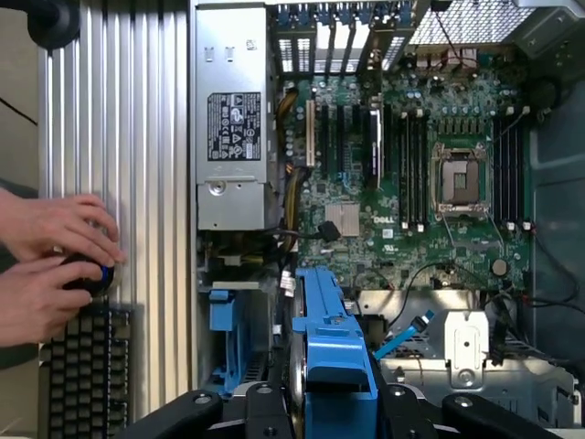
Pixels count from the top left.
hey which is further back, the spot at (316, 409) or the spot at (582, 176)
For the spot at (316, 409) versus the spot at (582, 176), the deeper object is the spot at (582, 176).

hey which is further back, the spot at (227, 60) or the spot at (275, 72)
For the spot at (227, 60) versus the spot at (275, 72), the deeper object is the spot at (275, 72).

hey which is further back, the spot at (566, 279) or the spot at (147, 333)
For the spot at (566, 279) versus the spot at (147, 333), the deeper object is the spot at (147, 333).

